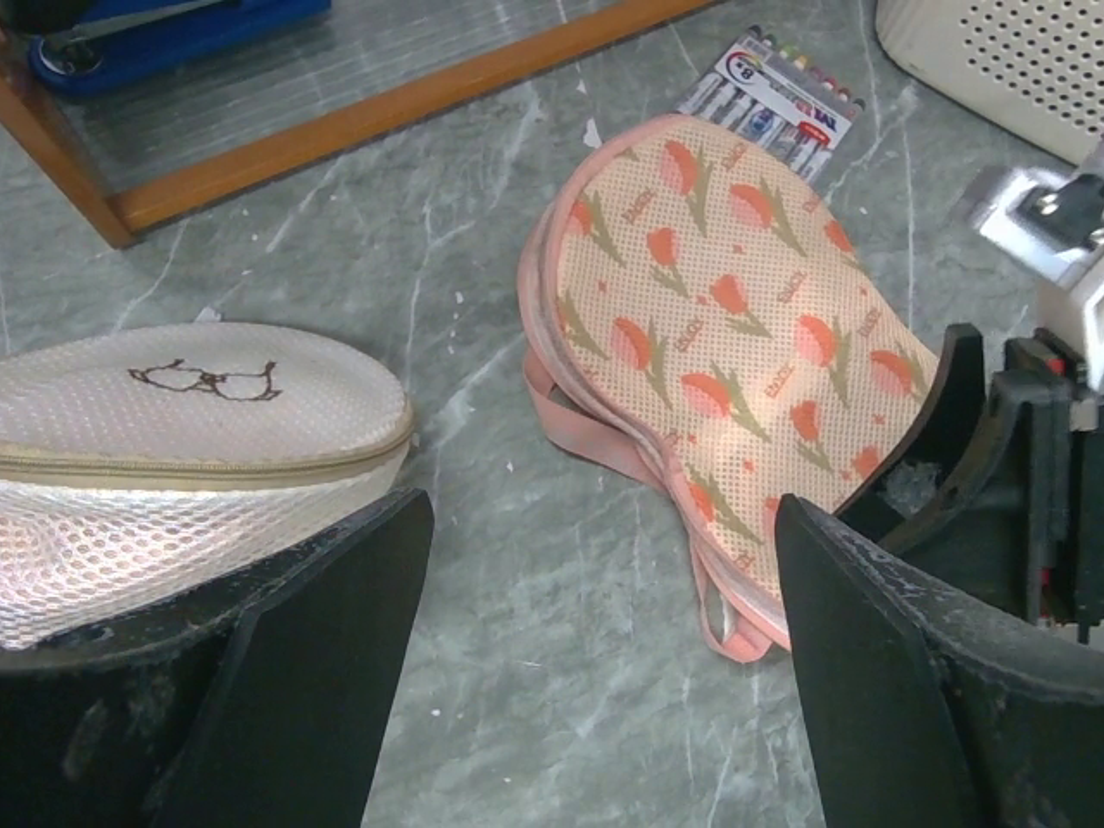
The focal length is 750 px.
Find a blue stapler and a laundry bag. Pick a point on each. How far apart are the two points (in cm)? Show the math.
Blue stapler: pixel (104, 42), depth: about 37.8 cm
Laundry bag: pixel (733, 361), depth: about 39.0 cm
Offset across the image: about 36.4 cm
Depth offset = 39.0 - 37.8 = 1.2 cm
Straight-line distance = sqrt(offset across the image^2 + depth offset^2) = sqrt(36.4^2 + 1.2^2) = 36.4 cm
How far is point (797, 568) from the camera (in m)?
0.130
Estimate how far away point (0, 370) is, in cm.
27.5
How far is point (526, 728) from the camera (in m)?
0.347
